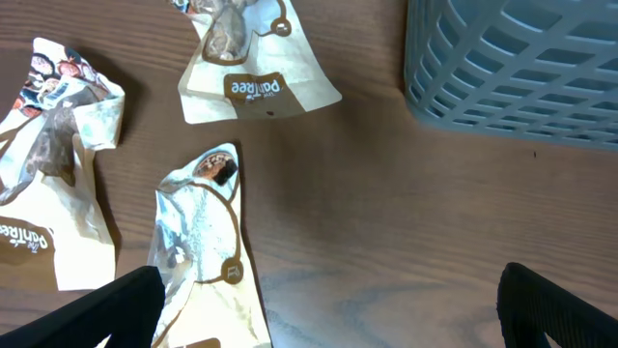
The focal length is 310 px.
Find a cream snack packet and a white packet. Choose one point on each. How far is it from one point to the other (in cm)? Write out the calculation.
Cream snack packet: at (61, 122), depth ≈ 27.1 cm
White packet: at (254, 77), depth ≈ 32.7 cm
Gap in the image plane ≈ 16.9 cm
Depth gap = 32.7 − 27.1 = 5.6 cm
Distance = √(gap in the image plane² + depth gap²) = √(16.9² + 5.6²) = 17.8 cm
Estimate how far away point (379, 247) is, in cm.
30.8
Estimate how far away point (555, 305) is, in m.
0.071
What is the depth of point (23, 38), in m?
0.352
